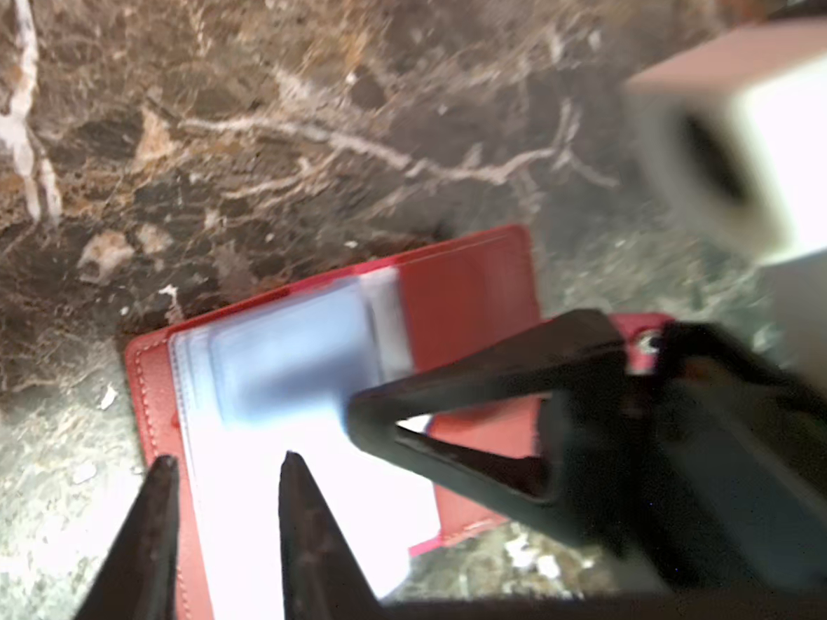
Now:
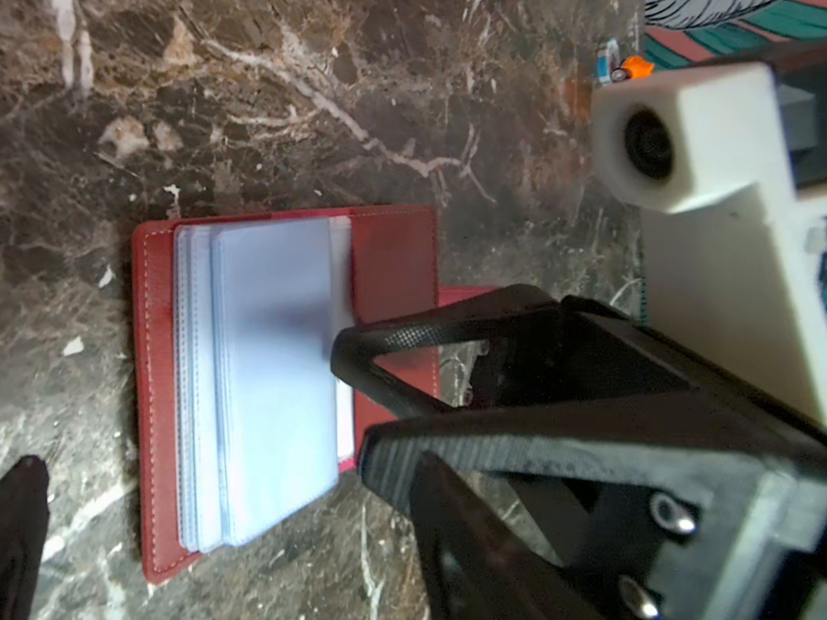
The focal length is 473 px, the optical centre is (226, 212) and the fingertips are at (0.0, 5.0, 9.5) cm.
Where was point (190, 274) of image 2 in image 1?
[192, 382]
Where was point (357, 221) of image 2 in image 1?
[406, 268]
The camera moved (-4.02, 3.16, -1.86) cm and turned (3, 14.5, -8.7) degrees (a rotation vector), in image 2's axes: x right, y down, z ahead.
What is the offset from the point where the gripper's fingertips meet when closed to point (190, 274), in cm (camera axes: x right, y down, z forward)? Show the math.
Match in image 1: (192, 382)
Lens distortion: small
With the camera's turn undone = (192, 382) rotated by (-3, -14.5, 8.7) degrees = (35, 405)
Parallax in x = 35 - 190 = -155 px
Pixels from centre = 35 - 226 = -191 px
Depth = (focal length * move right - pixels from centre * move ahead) / parallax = (473 * (-4.02) - (-191) * (-1.86)) / (-155) = (-1901.46 - 355.26) / (-155) = -2256.72 / (-155) = 14.6 cm
Right of the camera = (x - centre x) * depth / focal length = (190 - 226) * 14.6 / 473 = -1.1 cm
Down from the camera = (y - centre y) * depth / focal length = (274 - 212) * 14.6 / 473 = 1.9 cm
Offset = (right, down, depth) - fingertips = (-1.1, 1.9, 14.6) - (0.0, 5.0, 9.5) = (-1.1, -3.1, 5.1) cm
Would the fingertips close on that exact spot? no
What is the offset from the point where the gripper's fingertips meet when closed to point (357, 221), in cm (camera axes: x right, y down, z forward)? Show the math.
Match in image 1: (406, 268)
Lens distortion: small
With the camera's turn undone = (406, 268) rotated by (-3, -14.5, 8.7) degrees = (268, 306)
Parallax in x = 268 - 357 = -89 px
Pixels from centre = 268 - 226 = 42 px
Depth = (focal length * move right - pixels from centre * move ahead) / parallax = (473 * (-4.02) - 42 * (-1.86)) / (-89) = (-1901.46 - (-78.12)) / (-89) = -1823.34 / (-89) = 20.5 cm
Right of the camera = (x - centre x) * depth / focal length = (357 - 226) * 20.5 / 473 = 5.7 cm
Down from the camera = (y - centre y) * depth / focal length = (221 - 212) * 20.5 / 473 = 0.4 cm
Offset = (right, down, depth) - fingertips = (5.7, 0.4, 20.5) - (0.0, 5.0, 9.5) = (5.7, -4.6, 11.0) cm
Would the fingertips close on that exact spot? no
